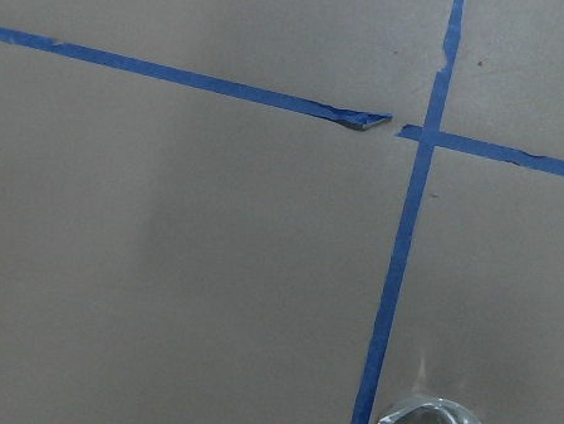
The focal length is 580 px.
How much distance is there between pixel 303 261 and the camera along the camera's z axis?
1.181 ft

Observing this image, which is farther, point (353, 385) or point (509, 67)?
point (509, 67)

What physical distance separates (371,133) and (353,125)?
0.013 metres

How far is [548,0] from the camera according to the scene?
1.277 ft

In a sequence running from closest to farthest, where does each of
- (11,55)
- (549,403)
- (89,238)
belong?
(549,403)
(89,238)
(11,55)

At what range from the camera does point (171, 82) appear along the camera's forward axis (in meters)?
0.391

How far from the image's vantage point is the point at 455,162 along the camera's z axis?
1.208 ft

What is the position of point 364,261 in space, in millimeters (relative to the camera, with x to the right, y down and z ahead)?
(51, 30, 358)

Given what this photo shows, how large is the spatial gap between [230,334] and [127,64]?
0.195 metres

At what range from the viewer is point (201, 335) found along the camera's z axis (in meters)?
0.354

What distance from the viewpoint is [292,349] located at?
1.145 feet

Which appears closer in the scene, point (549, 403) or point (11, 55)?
point (549, 403)

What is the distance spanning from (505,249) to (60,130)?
0.297 meters

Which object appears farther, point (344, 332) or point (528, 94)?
point (528, 94)

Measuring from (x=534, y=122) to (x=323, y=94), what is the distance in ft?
0.446

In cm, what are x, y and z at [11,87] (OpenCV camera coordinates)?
(-18.6, -8.6, 39.7)

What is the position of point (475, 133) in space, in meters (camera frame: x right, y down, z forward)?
(0.124, -0.050, 0.372)

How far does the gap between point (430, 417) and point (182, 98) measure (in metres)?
0.251

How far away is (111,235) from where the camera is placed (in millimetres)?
370

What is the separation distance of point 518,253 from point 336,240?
0.110 metres

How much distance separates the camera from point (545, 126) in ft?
1.215

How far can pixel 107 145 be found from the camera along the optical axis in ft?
1.259

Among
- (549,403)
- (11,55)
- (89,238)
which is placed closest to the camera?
(549,403)
